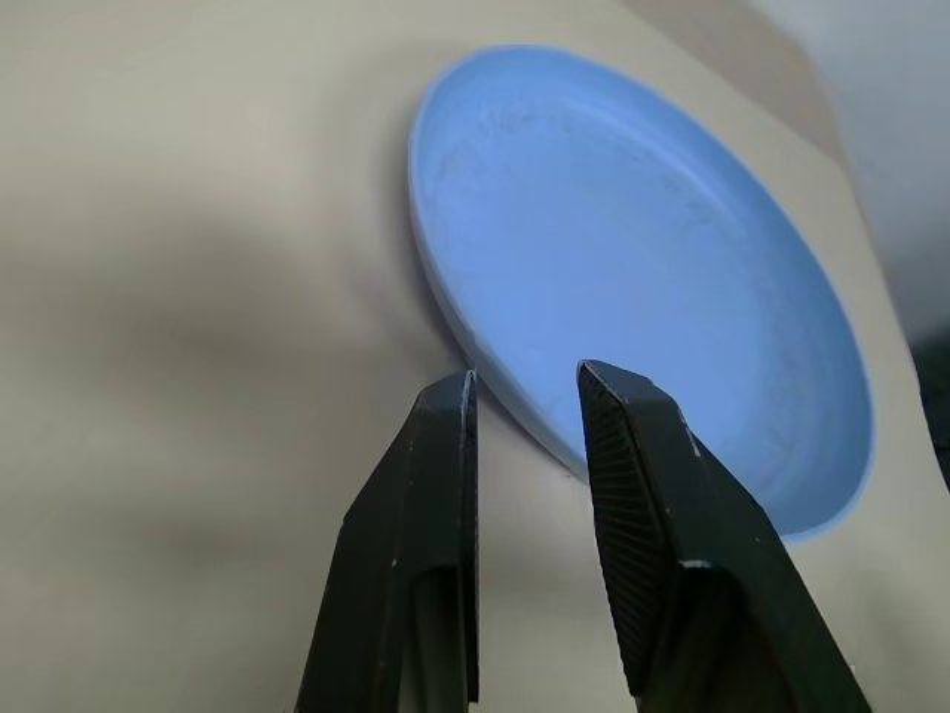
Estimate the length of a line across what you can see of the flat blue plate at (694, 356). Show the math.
Actual size: about 19.1 cm
Edges: (428, 90), (848, 510)
Size in pixels = sqrt((848 - 428)^2 + (510 - 90)^2) = 594 px
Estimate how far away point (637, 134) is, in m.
0.260
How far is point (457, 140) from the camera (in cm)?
20.0
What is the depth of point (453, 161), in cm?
19.5
